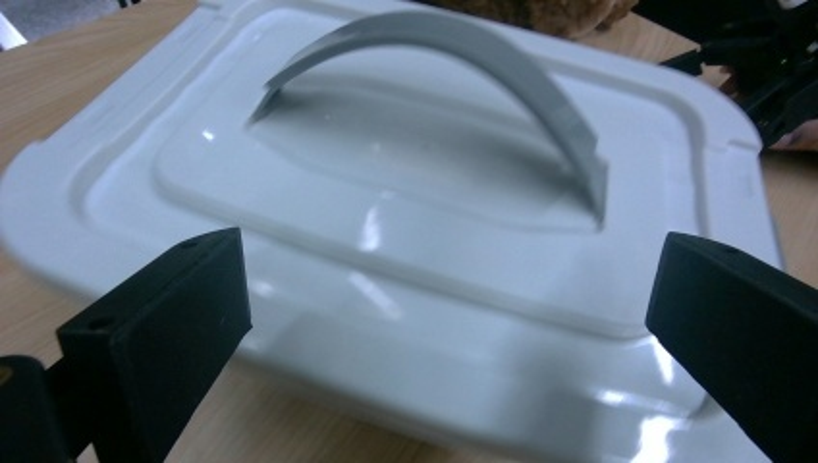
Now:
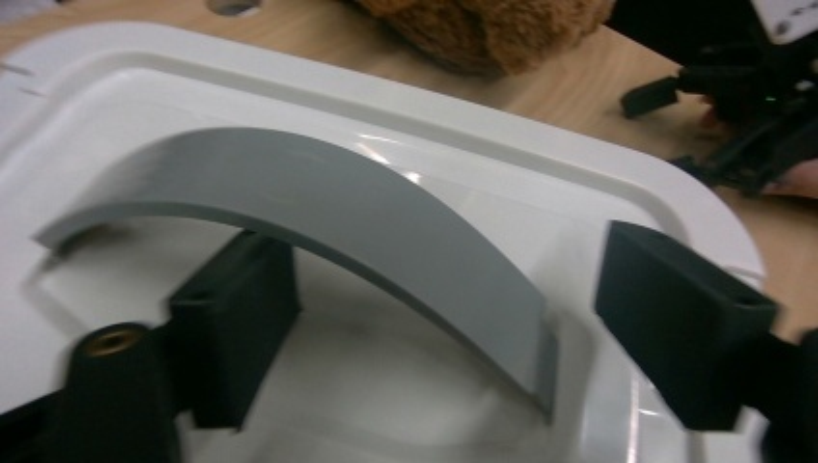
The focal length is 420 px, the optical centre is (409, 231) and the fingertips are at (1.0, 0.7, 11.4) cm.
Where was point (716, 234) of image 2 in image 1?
[726, 117]
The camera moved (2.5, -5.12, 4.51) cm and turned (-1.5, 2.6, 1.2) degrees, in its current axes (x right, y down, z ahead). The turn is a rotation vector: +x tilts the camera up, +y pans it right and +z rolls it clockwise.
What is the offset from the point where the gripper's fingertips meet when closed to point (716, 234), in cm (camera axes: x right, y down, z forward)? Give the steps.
Match in image 1: (726, 117)
Lens distortion: small
Without the rotation = (726, 117) rotated by (1.5, -2.6, -1.2) degrees = (697, 103)
Disparity in y = 103 - 234 = -131 px
Pixels from centre = 103 - 231 = -128 px
Depth = (focal length * move down - pixels from centre * move ahead) / disparity = (420 * (-5.12) - (-128) * 4.51) / (-131) = (-2150.4 - (-577.28)) / (-131) = -1573.12 / (-131) = 12.0 cm
Right of the camera = (x - centre x) * depth / focal length = (716 - 409) * 12.0 / 420 = 8.8 cm
Down from the camera = (y - centre y) * depth / focal length = (234 - 231) * 12.0 / 420 = 0.1 cm
Offset = (right, down, depth) - fingertips = (8.8, 0.1, 12.0) - (1.0, 0.7, 11.4) = (7.8, -0.6, 0.6) cm
Between the fingers? no
